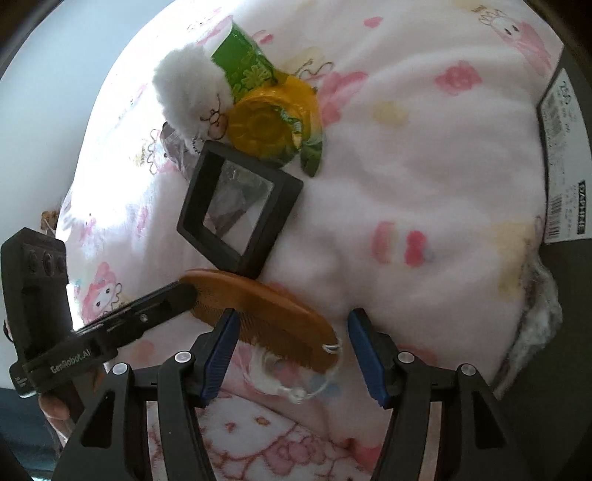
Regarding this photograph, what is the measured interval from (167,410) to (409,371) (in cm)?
8.0

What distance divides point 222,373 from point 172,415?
3.5cm

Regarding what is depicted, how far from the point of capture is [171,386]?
58mm

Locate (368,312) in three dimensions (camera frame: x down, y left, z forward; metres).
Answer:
(0.028, -0.035, 0.100)

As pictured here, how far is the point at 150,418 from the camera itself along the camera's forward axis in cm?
9.0

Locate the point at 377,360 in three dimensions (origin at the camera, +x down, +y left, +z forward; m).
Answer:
(0.040, -0.032, 0.074)

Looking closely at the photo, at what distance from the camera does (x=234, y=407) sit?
0.108 m

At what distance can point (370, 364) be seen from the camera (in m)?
0.079

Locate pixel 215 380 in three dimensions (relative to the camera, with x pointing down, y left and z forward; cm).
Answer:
(4.8, 2.9, 7.3)

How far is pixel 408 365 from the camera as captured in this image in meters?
0.068

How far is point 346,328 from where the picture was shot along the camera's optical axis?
0.105m

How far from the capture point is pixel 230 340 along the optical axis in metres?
0.097

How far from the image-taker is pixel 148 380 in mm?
62

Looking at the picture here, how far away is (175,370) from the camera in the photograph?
0.210 feet
